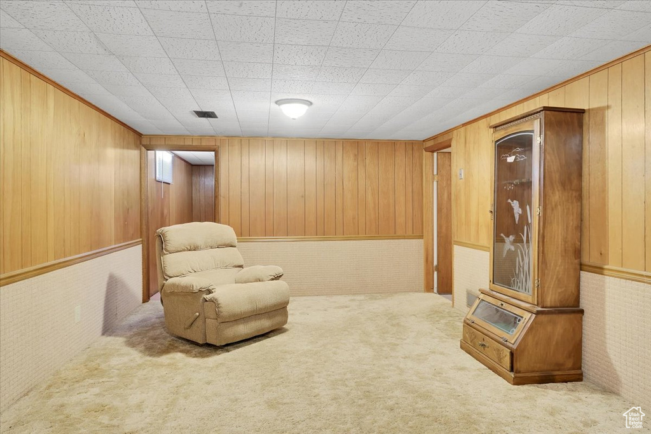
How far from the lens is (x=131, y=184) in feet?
14.7

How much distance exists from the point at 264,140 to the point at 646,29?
398 centimetres

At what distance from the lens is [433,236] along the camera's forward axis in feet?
17.4

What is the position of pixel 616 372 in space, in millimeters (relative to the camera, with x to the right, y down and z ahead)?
(1852, 992, 2398)

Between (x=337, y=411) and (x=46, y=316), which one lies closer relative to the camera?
(x=337, y=411)

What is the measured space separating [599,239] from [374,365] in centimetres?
178

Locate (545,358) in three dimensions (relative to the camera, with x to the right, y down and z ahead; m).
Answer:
(1.49, 0.95, 2.55)

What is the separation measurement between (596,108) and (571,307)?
1.37 metres

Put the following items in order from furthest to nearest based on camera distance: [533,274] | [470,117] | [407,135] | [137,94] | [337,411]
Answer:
[407,135], [470,117], [137,94], [533,274], [337,411]

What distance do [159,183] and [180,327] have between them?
2856 mm

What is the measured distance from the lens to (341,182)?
5.21m

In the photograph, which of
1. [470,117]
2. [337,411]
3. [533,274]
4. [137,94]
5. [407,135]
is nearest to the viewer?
[337,411]

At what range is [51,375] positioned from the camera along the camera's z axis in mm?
2652

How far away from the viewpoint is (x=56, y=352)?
275 centimetres

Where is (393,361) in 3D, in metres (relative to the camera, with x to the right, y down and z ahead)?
(0.52, 1.10, 2.88)

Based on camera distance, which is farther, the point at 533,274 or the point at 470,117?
the point at 470,117

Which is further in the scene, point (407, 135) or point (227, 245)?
point (407, 135)

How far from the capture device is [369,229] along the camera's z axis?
5266 mm

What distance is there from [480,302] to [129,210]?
12.7ft

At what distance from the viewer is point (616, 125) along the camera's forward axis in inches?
95.3

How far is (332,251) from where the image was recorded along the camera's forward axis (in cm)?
519

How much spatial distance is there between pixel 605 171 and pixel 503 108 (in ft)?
4.37

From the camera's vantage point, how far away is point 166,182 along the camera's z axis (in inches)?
229
